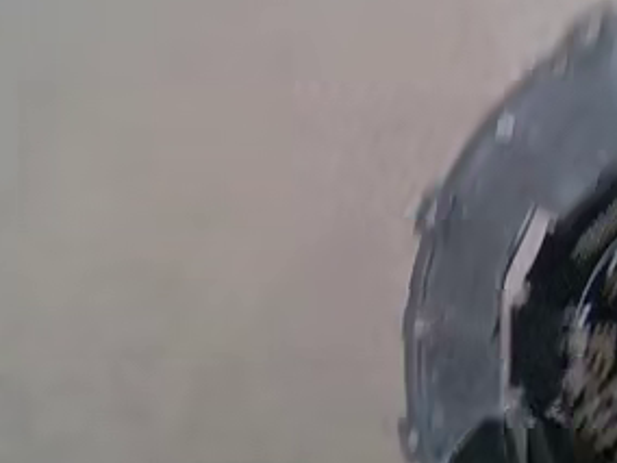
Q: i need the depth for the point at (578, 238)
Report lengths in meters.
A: approximately 0.103 m
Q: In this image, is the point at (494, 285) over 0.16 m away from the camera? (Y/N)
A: N
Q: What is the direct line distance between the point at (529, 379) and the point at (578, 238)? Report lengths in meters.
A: approximately 0.019 m
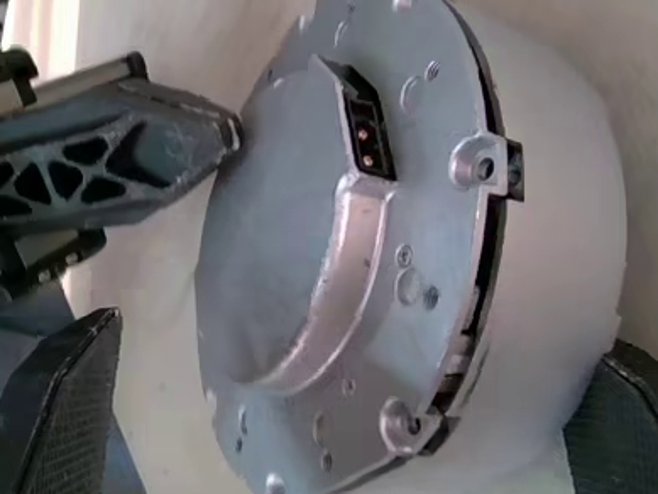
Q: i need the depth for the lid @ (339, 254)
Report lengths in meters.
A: approximately 0.091 m
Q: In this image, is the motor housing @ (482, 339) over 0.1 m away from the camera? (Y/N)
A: N
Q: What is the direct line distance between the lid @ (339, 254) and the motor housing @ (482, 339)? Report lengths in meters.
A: approximately 0.023 m
